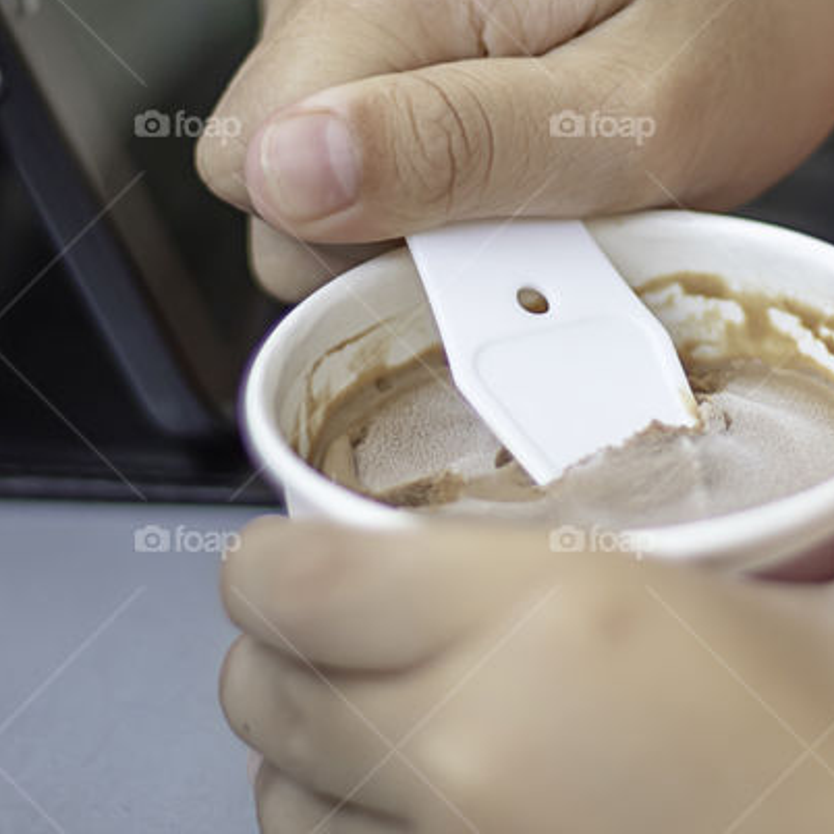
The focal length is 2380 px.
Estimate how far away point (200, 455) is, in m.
0.303
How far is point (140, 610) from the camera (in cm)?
28.7
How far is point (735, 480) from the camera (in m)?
0.247
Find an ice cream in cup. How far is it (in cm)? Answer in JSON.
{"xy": [660, 492], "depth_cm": 24.2}
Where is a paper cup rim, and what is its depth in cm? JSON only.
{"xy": [644, 538], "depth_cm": 21.7}
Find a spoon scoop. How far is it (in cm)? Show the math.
Position in the image: (548, 339)
Endpoints: (426, 231), (640, 430)
Span in pixels = √((640 − 426)² + (430 − 231)²) = 292 px
Real span ≈ 3.1 cm
Depth = focal length × real span ÷ span in pixels = 2380 × 3.1 ÷ 292 = 25.3 cm
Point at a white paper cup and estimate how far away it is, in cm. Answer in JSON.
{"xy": [642, 256], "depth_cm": 26.8}
